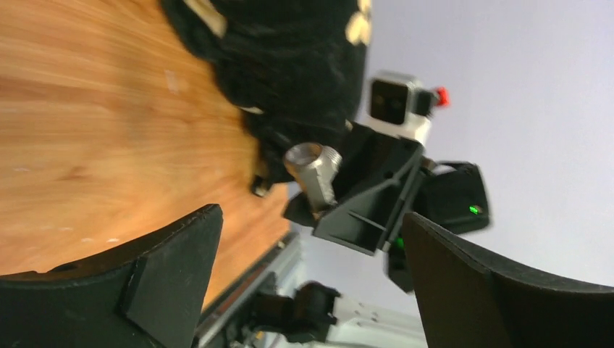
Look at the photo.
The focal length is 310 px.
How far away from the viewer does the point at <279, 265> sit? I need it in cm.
69.1

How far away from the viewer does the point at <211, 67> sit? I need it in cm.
44.4

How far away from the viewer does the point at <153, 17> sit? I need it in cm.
33.5

